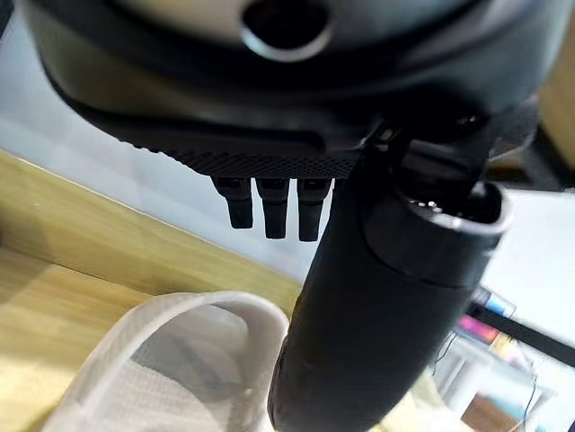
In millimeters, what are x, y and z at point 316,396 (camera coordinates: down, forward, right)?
(46, 73, 4)

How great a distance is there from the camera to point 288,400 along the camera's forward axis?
82 mm

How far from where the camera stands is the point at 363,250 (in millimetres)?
55

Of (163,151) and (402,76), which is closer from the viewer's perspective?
(402,76)

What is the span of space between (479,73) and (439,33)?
0.035 ft

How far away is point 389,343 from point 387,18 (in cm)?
6.0

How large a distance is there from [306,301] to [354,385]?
0.024m

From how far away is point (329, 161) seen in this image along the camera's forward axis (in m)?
0.072

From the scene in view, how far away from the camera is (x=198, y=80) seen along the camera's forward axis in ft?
0.147

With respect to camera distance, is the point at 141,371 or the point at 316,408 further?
the point at 141,371

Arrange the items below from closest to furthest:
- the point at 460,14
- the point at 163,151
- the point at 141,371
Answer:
1. the point at 460,14
2. the point at 163,151
3. the point at 141,371

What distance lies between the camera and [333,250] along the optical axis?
0.060 m

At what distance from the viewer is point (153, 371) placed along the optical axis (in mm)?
170

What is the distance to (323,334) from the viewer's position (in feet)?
0.215

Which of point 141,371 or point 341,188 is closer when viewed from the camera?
point 341,188

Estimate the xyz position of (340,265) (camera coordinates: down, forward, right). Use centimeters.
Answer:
(0.9, 5.9, 0.8)

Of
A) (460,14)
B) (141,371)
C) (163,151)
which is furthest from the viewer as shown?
(141,371)

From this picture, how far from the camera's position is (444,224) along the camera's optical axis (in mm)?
48

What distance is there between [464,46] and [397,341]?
2.19 inches

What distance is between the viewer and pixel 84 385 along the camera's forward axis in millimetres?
117

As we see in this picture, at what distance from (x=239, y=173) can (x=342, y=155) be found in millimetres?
38

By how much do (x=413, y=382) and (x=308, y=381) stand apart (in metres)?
0.027

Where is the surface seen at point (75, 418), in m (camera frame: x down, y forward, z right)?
(0.074, 0.104, -0.087)
